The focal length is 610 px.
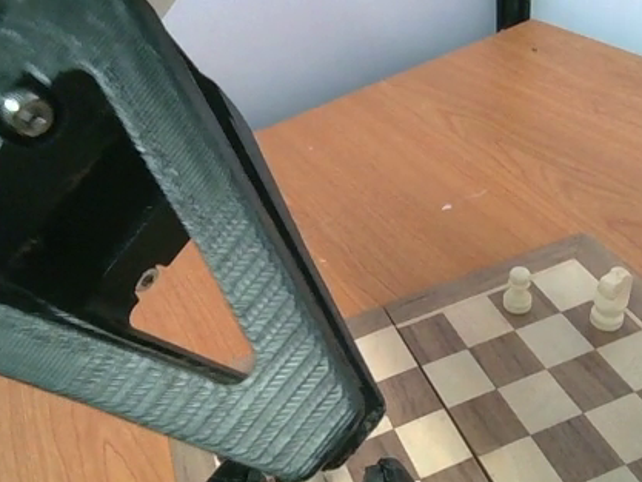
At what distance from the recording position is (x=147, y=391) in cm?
8.2

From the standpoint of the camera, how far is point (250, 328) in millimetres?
82

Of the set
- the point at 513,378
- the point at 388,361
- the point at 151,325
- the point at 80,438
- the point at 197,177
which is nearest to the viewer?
the point at 197,177

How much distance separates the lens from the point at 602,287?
1.035 ft

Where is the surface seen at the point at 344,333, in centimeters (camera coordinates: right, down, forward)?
(0.3, 1.3, 8.6)

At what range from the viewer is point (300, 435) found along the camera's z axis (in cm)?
8.0

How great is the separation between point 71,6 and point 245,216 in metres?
0.039

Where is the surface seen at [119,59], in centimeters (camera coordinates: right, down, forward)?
(-2.8, -2.5, 8.5)

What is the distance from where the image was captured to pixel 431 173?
0.514 meters

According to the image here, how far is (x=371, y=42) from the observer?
70.3 cm

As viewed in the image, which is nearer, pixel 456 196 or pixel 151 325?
pixel 151 325

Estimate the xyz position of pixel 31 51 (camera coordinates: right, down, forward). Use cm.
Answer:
(-4.1, -2.7, 8.5)

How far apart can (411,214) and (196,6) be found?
0.306 m

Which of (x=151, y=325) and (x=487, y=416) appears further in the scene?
(x=151, y=325)

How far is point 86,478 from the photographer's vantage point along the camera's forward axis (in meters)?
0.339

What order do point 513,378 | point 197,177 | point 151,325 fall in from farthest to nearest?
point 151,325, point 513,378, point 197,177

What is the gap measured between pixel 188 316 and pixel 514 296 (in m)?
0.224

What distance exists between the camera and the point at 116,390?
3.25 inches

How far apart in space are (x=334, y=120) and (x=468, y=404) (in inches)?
14.60

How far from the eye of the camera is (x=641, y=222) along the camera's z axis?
1.399 feet

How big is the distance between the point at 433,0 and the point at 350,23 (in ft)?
0.362

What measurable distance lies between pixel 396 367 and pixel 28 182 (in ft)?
0.883
